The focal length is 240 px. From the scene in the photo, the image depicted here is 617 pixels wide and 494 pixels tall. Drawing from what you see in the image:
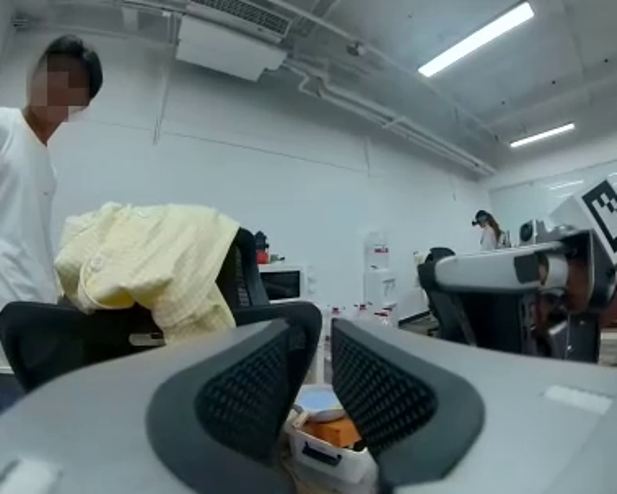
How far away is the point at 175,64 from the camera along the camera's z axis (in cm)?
191.1

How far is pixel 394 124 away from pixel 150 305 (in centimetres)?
352.2

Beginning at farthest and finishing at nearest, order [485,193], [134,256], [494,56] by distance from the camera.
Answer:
[485,193] → [494,56] → [134,256]

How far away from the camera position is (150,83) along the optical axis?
1815mm

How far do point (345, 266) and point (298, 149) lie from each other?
1.533 meters

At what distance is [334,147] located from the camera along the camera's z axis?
2.986 meters

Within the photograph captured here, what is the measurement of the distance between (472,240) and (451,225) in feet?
3.376

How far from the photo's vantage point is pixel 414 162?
3.866m

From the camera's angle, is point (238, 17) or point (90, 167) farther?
point (90, 167)

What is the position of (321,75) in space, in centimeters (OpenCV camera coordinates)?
(14.3, -179.5, 218.7)

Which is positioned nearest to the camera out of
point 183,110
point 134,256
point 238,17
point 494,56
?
point 134,256

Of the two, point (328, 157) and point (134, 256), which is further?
point (328, 157)

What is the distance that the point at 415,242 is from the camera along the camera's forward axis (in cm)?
376.3

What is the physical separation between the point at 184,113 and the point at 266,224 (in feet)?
4.623

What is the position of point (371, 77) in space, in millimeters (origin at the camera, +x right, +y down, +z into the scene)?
(917, -2354, 2867)

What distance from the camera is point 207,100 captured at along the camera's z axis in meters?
2.138

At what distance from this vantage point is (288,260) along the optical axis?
2647mm

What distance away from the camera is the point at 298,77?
2557 millimetres

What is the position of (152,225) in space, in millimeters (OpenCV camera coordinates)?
(-173, -18, 246)

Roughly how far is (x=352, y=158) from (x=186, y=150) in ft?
6.869

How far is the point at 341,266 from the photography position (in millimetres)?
2994

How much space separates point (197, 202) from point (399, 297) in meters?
2.944

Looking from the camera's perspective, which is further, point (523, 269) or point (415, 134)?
point (415, 134)
